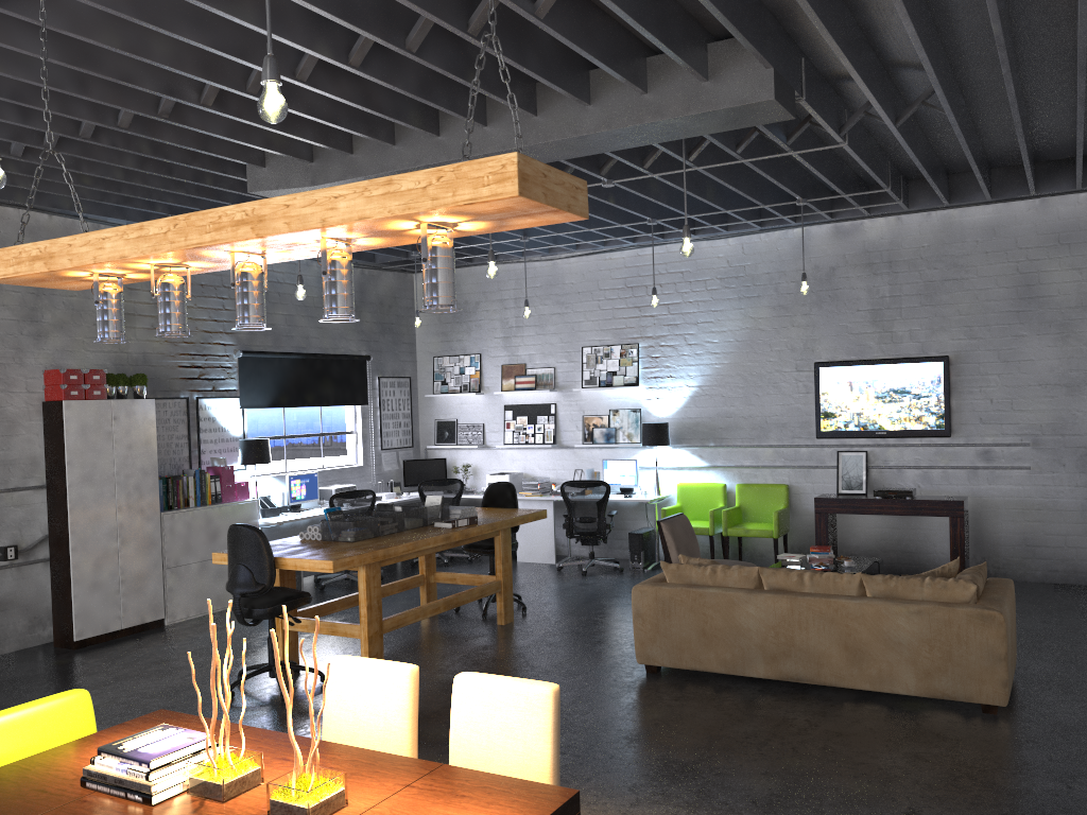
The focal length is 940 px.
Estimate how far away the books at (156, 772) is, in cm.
291.1
